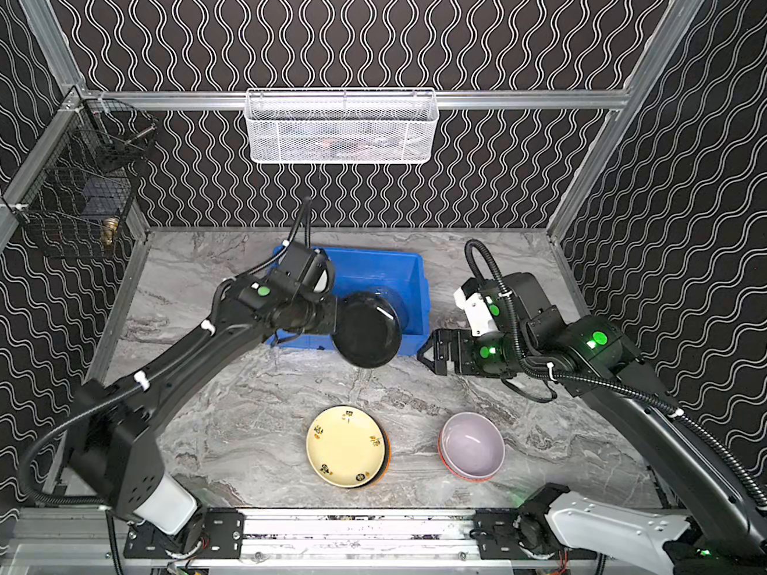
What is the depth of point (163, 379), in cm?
46.5
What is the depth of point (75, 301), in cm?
95.8
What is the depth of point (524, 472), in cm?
82.9
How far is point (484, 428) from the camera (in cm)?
80.5
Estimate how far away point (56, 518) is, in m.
0.789
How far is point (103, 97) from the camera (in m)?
0.928
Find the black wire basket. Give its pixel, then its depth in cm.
(78, 202), 95.2 cm
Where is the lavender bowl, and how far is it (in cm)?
(471, 446), 83.1 cm
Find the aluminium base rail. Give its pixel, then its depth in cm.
(234, 538), 75.0 cm
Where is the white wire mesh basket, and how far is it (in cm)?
(337, 126), 61.6 cm
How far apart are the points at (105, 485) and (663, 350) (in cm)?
99.0
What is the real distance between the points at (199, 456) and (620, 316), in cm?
96.1
